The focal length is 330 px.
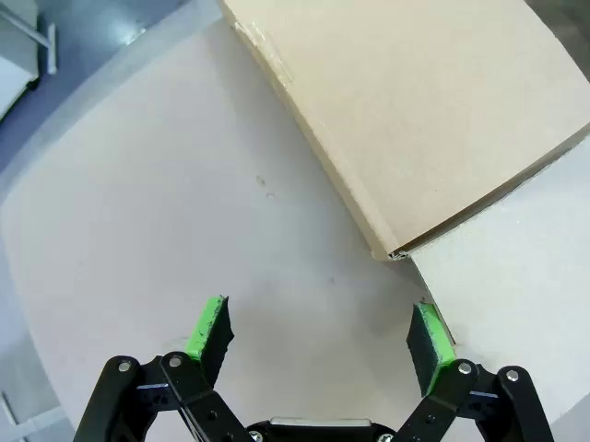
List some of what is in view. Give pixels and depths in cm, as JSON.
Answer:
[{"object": "box", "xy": [424, 110], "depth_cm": 12.9}]

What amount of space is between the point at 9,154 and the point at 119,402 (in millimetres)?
2043

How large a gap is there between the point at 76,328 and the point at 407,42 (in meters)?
0.356

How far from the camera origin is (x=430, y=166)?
0.421ft

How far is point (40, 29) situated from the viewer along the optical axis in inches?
56.04

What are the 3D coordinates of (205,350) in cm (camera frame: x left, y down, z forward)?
(3.2, 4.3, 10.9)

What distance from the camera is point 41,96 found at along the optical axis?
133.0 cm

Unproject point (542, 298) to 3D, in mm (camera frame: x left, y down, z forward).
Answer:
(-111, 33, 119)

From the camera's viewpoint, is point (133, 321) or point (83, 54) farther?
point (83, 54)

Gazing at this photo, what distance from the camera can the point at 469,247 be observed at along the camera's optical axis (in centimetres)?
12.5

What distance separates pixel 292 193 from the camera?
250 mm

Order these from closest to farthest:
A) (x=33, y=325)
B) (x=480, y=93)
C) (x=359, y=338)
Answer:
(x=480, y=93)
(x=359, y=338)
(x=33, y=325)

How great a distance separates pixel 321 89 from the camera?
143mm

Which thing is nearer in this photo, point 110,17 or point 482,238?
point 482,238

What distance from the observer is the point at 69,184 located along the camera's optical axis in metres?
0.288

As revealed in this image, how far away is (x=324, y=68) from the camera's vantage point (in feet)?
0.467

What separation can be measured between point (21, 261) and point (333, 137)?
0.376 metres

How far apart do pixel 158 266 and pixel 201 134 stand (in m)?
0.116
